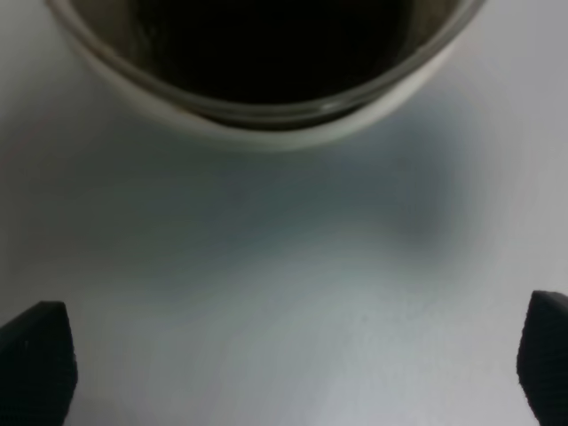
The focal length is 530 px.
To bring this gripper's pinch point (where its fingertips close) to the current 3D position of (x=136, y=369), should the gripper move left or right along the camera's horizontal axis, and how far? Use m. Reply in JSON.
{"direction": "left", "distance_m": 0.045}

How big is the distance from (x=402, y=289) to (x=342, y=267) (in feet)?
0.059

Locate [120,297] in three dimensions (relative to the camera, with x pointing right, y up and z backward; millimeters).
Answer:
(-45, -23, -150)

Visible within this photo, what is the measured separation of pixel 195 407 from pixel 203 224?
50 mm

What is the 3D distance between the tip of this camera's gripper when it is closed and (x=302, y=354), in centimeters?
3.0

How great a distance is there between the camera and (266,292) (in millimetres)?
150

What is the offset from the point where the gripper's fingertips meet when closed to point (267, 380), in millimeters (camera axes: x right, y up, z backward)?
(-9, -15, -29)

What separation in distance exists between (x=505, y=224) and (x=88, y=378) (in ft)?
0.403

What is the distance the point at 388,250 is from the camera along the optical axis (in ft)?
0.495

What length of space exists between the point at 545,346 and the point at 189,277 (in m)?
0.090

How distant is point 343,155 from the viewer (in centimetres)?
15.4

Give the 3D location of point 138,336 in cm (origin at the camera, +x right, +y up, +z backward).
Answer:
(-4.0, -3.3, -15.0)

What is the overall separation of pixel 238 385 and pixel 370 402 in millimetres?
37

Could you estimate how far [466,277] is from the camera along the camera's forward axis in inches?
5.89

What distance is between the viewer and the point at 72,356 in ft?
0.390

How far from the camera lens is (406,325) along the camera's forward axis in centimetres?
15.0

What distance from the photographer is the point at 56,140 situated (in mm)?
154

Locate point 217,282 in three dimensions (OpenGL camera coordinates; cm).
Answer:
(-1.8, -1.9, -15.1)

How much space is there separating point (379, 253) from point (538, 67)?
0.229ft

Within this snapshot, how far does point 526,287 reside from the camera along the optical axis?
14.9cm

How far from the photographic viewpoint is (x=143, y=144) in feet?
0.506
